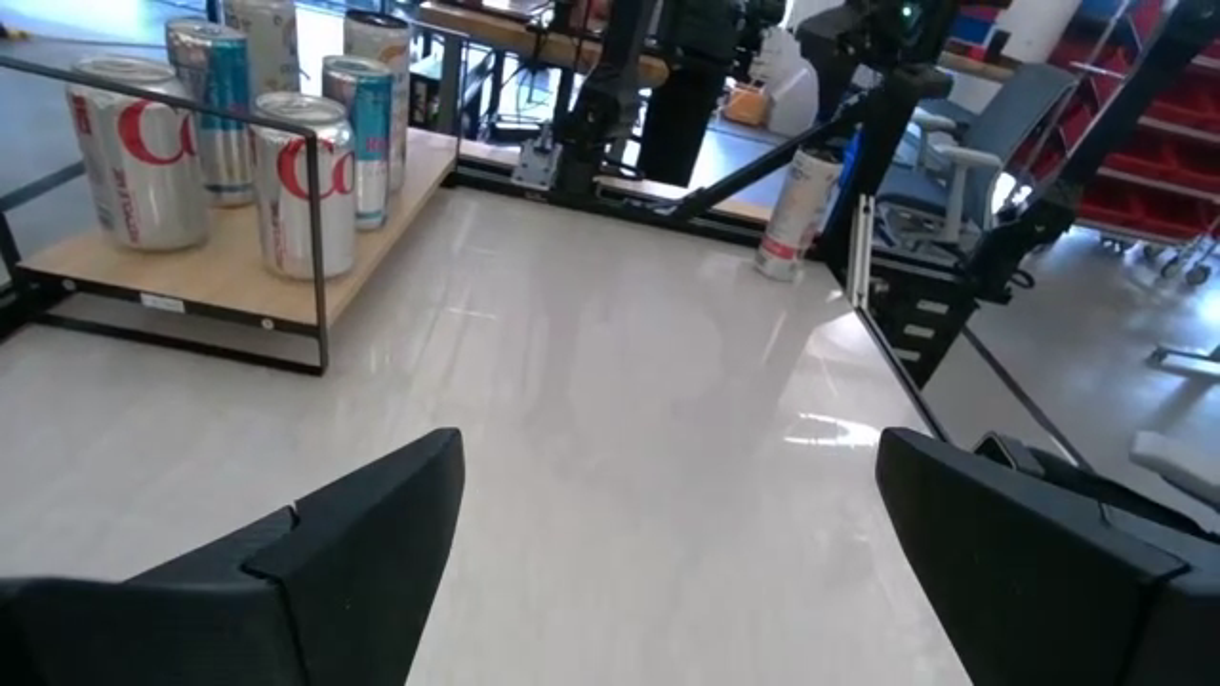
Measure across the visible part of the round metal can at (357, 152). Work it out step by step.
Real span ≈ 13.7 cm
Edge pixels: (357, 58), (357, 227)
Apparent span = 227 - 58 = 169 px
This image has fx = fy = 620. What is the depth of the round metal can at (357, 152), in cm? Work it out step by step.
Depth = focal length · real span / apparent span = 620 · 13.7 / 169 = 50.3 cm
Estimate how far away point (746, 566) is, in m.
0.413
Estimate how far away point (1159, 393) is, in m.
2.759
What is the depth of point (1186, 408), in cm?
269.3
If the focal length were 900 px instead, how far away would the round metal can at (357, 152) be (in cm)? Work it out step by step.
Depth = focal length · real span / apparent span = 900 · 13.7 / 169 = 73.0 cm
